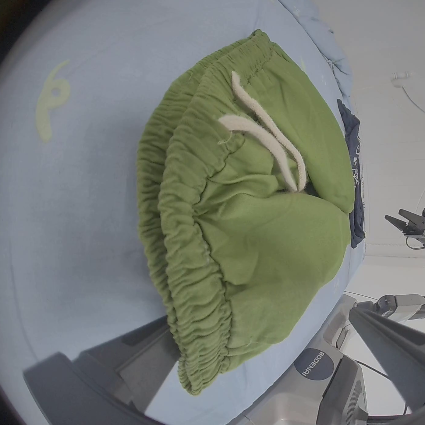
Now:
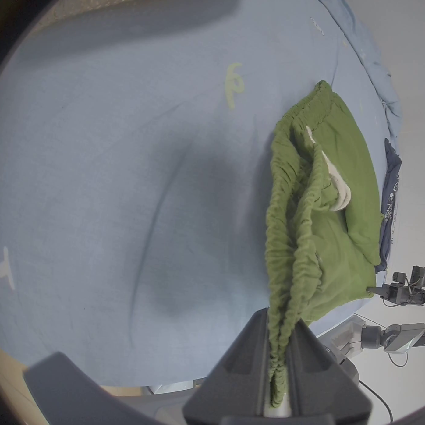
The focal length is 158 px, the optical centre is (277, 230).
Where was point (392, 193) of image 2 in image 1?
[356, 157]
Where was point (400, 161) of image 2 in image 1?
[357, 122]
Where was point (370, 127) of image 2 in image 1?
[318, 87]
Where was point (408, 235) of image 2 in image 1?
[378, 195]
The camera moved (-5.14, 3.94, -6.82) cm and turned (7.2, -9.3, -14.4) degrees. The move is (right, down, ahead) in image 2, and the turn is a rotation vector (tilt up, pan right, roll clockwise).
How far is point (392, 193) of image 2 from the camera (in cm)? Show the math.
In image 1: (356, 157)
Lens distortion: too large to triangulate
Estimated depth ≈ 65.5 cm
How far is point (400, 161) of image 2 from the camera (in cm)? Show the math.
In image 1: (357, 122)
Lens distortion: too large to triangulate
Estimated depth ≈ 59.7 cm
